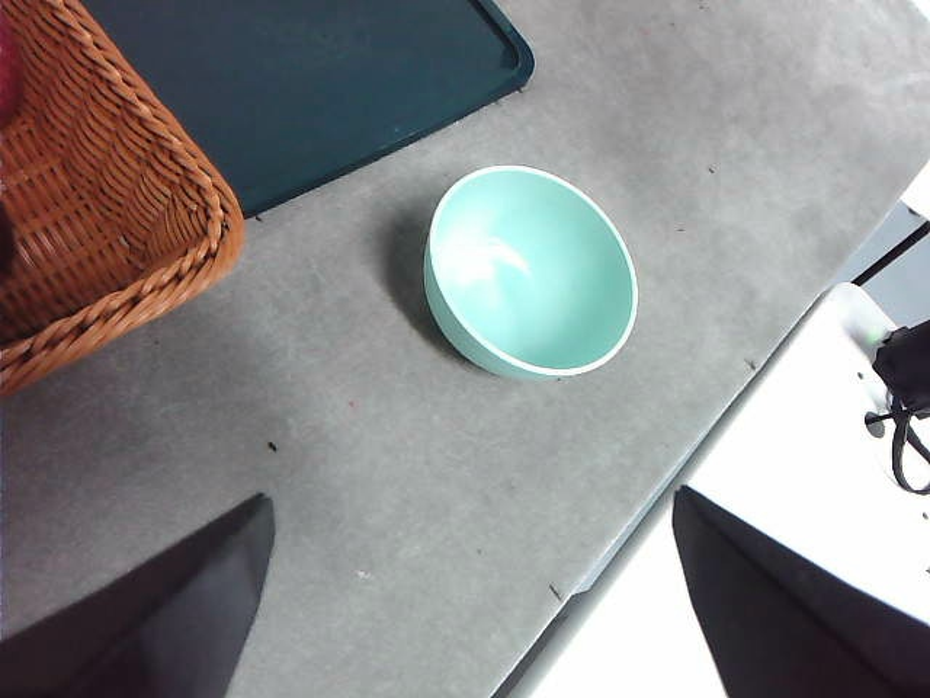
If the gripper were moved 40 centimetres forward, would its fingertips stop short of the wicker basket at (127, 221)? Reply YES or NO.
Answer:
NO.
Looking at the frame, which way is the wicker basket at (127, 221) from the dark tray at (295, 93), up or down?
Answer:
down
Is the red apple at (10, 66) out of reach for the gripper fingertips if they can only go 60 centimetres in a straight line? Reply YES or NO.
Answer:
NO.
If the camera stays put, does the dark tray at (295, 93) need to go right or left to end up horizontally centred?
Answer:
right
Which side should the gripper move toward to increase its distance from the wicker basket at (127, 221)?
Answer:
right
